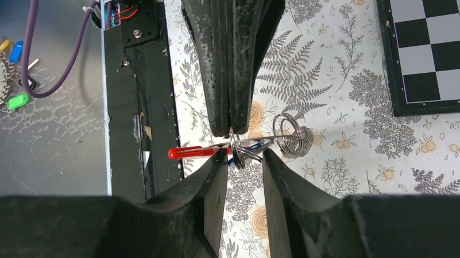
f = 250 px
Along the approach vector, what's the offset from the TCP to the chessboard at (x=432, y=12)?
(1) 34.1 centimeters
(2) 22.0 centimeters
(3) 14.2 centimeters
2
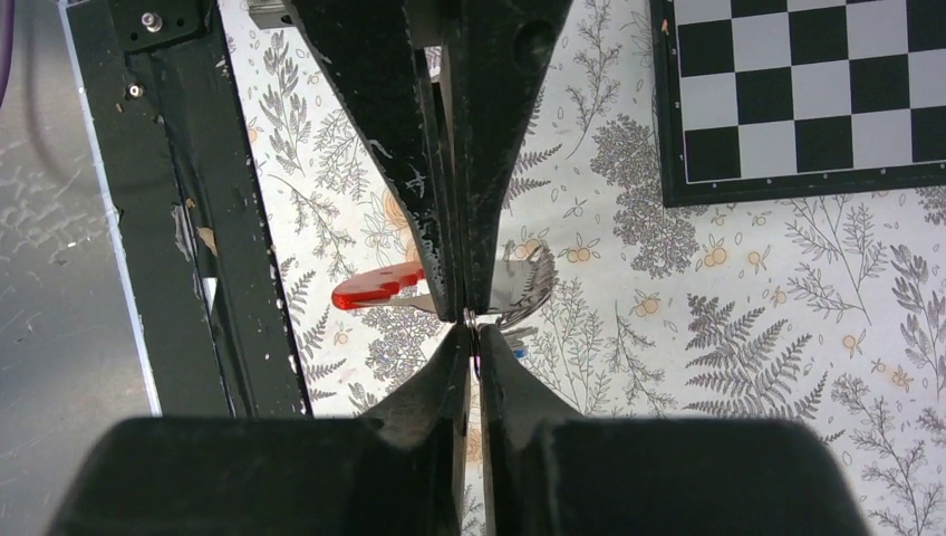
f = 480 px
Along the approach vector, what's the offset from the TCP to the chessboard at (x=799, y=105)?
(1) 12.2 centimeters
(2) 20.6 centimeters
2
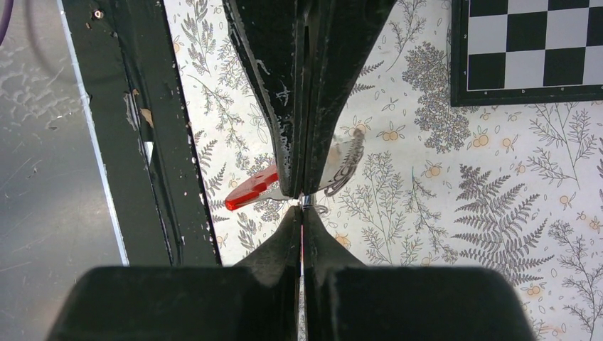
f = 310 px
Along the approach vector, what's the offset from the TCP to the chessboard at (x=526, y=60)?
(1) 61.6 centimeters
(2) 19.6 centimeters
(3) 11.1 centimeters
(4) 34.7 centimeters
2
